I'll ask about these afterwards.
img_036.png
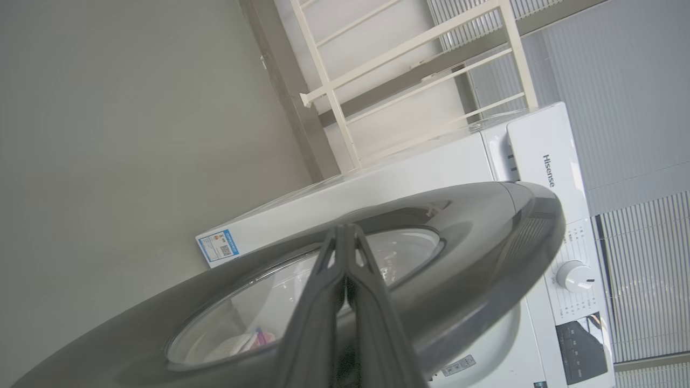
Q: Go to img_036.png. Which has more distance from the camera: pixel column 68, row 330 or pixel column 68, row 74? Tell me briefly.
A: Farther: pixel column 68, row 74
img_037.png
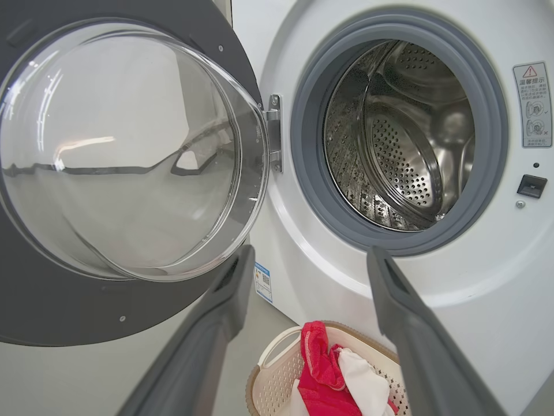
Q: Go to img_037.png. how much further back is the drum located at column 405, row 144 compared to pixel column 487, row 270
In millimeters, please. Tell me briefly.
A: By about 418 millimetres.
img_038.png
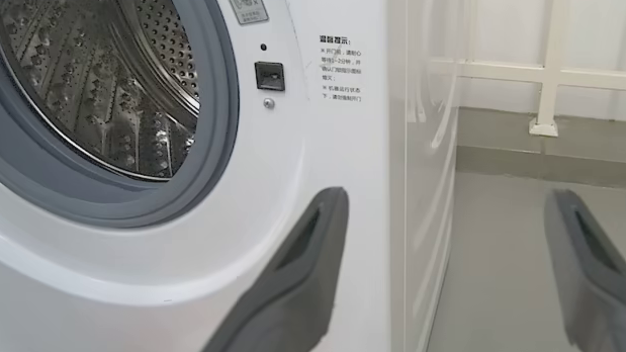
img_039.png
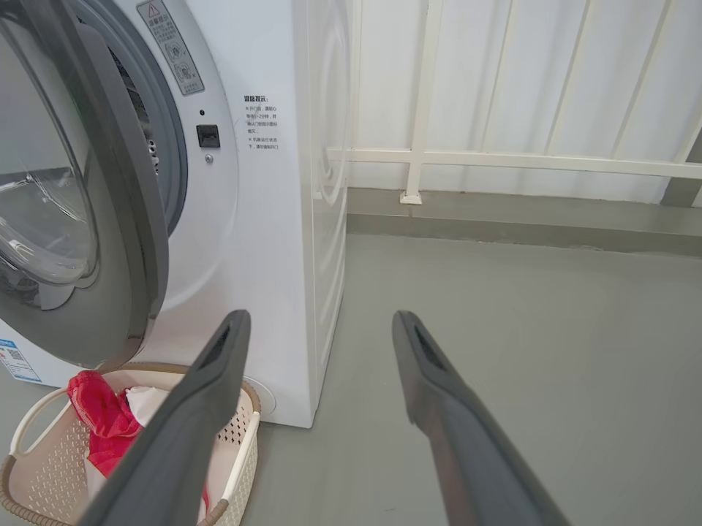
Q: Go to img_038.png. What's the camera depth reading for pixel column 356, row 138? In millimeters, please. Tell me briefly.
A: Approximately 380 millimetres.
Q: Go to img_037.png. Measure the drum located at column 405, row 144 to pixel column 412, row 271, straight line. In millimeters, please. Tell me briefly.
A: About 450 millimetres apart.
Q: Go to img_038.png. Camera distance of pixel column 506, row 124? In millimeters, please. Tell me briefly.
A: Roughly 1296 millimetres from the viewpoint.
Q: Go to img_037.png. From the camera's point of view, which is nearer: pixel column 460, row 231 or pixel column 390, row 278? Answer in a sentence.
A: The nearer one is pixel column 390, row 278.
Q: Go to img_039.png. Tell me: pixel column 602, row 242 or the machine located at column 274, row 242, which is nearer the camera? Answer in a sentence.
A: The machine located at column 274, row 242 is the nearer one.
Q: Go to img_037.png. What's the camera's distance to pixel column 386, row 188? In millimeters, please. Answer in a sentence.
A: It's 827 millimetres away.
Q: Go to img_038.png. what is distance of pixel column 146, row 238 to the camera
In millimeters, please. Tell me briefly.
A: About 547 millimetres.
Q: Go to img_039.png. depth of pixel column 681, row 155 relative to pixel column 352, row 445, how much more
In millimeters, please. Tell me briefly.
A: Around 725 millimetres deeper.
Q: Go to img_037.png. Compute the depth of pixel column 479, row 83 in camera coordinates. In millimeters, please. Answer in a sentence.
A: Its depth is about 298 millimetres.
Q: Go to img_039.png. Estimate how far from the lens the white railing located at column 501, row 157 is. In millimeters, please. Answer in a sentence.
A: The white railing located at column 501, row 157 sits about 1274 millimetres away.
